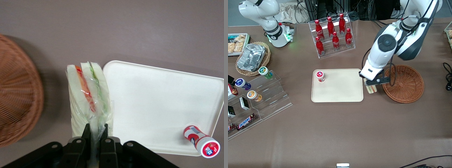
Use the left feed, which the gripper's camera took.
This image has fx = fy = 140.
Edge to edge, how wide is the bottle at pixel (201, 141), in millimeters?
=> Maybe 50 millimeters.
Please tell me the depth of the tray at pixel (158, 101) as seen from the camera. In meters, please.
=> I'd say 0.404 meters.
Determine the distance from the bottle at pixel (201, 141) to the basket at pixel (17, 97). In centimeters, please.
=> Around 51.5 centimeters.
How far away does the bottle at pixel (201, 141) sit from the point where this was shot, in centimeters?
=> Its depth is about 37.8 centimeters.
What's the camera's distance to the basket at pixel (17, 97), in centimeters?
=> Close to 35.7 centimeters.
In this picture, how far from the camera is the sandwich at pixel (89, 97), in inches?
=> I'd say 6.7 inches.
